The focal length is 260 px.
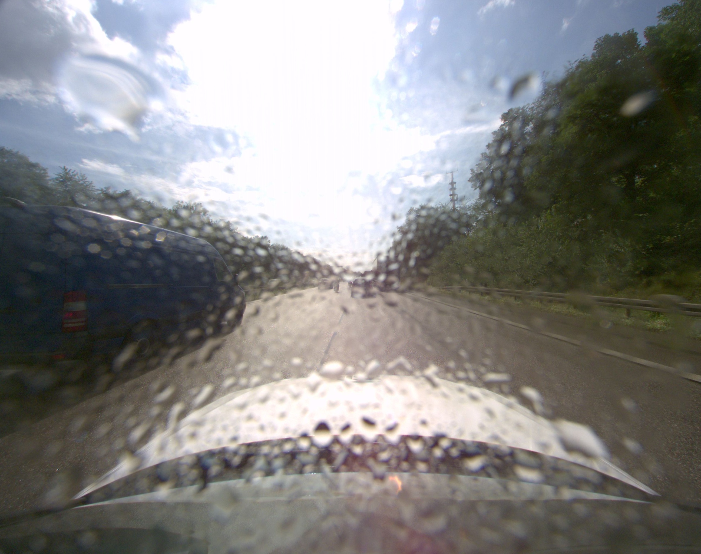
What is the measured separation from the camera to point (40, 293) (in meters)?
3.23

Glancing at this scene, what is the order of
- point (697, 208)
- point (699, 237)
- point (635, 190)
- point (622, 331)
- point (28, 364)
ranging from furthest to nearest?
point (635, 190) > point (697, 208) > point (699, 237) > point (622, 331) > point (28, 364)

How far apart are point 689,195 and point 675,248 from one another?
3617 mm

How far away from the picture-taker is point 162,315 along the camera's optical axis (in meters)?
5.16

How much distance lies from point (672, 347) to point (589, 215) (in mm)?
15264

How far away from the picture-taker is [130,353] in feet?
14.5

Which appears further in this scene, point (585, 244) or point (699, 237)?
point (585, 244)

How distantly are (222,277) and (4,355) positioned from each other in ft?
15.0

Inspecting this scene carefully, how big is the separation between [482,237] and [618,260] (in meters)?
13.7

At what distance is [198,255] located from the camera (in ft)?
21.5

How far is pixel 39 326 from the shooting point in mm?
3220

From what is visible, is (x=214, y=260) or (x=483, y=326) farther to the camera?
(x=483, y=326)

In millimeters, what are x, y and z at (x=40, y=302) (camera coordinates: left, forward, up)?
(3890, 3241, -331)

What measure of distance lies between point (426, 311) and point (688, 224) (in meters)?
11.0

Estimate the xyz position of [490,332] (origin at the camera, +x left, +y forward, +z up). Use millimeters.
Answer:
(-3568, 6925, -1489)

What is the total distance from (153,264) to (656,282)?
54.8ft

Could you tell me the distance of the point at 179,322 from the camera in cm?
562

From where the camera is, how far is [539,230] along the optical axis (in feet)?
60.4

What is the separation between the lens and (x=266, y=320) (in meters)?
9.74

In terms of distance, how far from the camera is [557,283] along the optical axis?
605 inches

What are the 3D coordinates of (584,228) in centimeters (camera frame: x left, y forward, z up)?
(-1434, 1642, 287)

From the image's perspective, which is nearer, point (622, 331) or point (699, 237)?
point (622, 331)

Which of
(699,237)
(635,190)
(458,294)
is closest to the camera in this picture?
(699,237)
